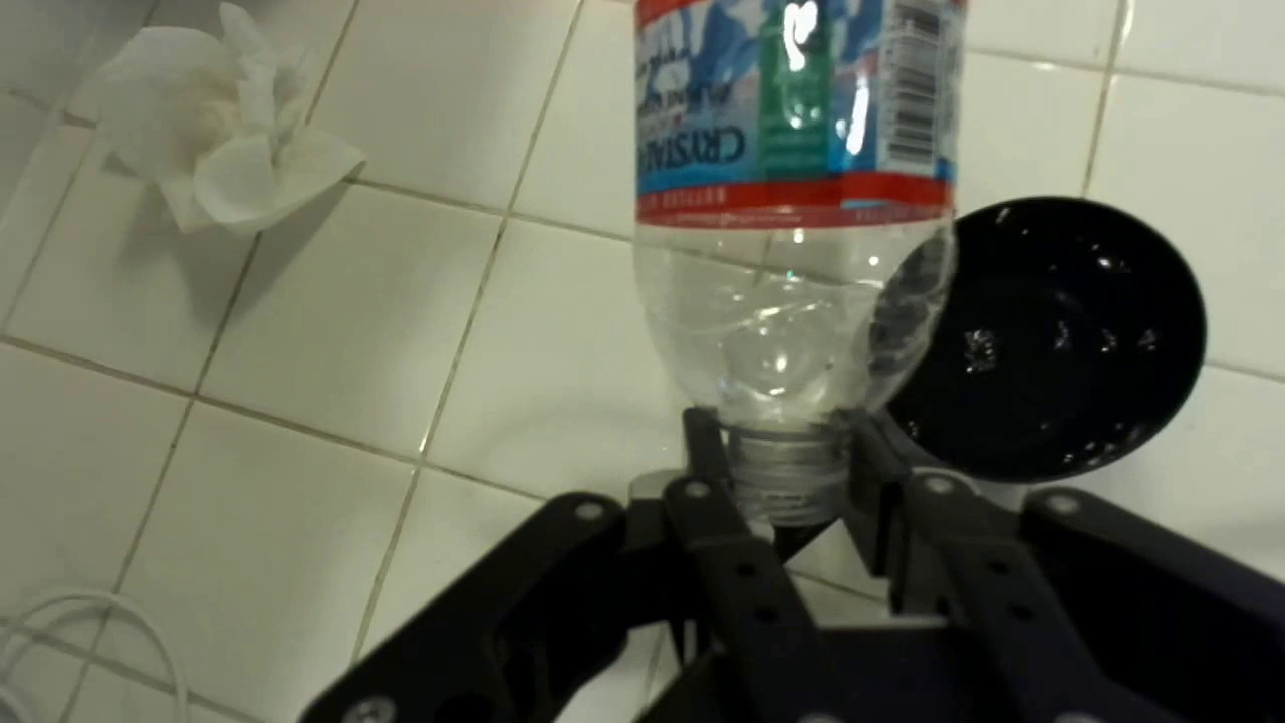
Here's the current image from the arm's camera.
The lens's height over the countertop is 0.278 meters.
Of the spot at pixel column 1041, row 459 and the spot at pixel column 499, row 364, the spot at pixel column 499, row 364 is lower.
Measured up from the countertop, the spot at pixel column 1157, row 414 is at 0.043 meters.
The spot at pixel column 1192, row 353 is 0.044 meters above the countertop.
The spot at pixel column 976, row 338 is 0.024 meters above the countertop.
